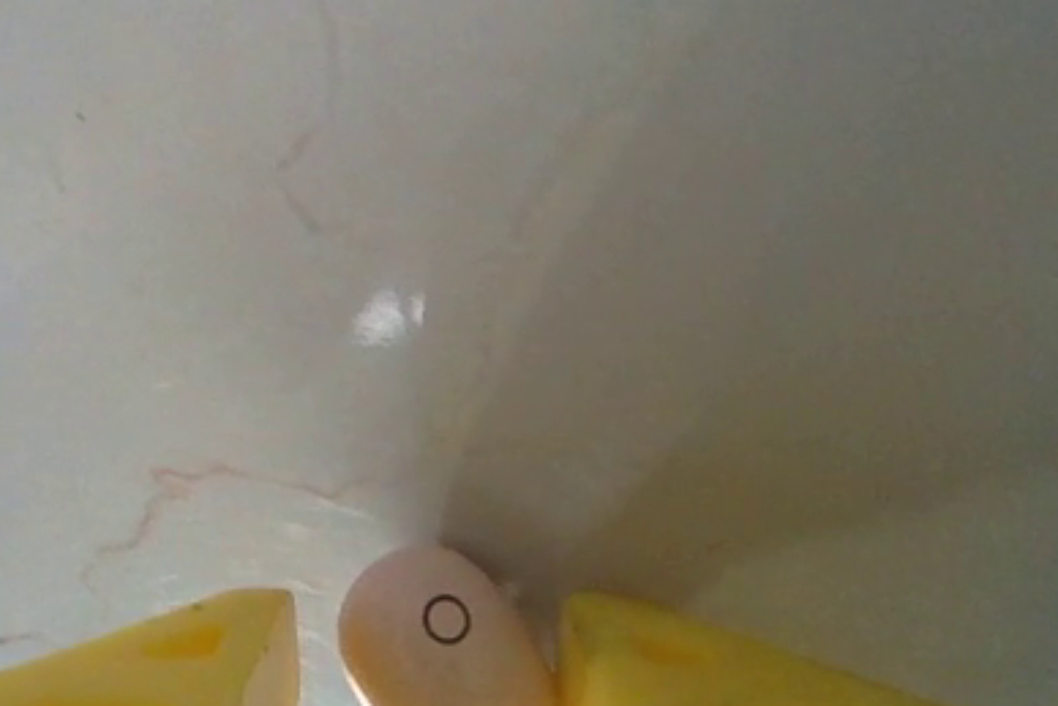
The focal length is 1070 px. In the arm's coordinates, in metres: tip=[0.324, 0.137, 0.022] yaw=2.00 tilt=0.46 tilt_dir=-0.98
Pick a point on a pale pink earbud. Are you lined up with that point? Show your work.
Pale pink earbud: pixel (440, 671)
Spot straight below the gripper: (427, 640)
Error right in the picture ≈ 0.003 m
Error up in the picture ≈ 0.001 m
Picture right, in the arm's axes = (cos(yaw), sin(yaw)) = (cos(2.00), sin(2.00)) = (-0.416, 0.909)
Picture up, in the arm's axes = (-sin(yaw), cos(yaw)) = (-0.909, -0.416)
Move = error right × picture right + error up × picture up = 0.003 × (-0.416, 0.909) + 0.001 × (-0.909, -0.416) = (-0.002, 0.002) m
Goal = tip + move = (0.324, 0.137) + (-0.002, 0.002) = (0.322, 0.139) m
Length of the move = √((-0.002)² + 0.002²) = 0.003 m
Lined up (within 0.02 m)? 0.003 < 0.02, so yes
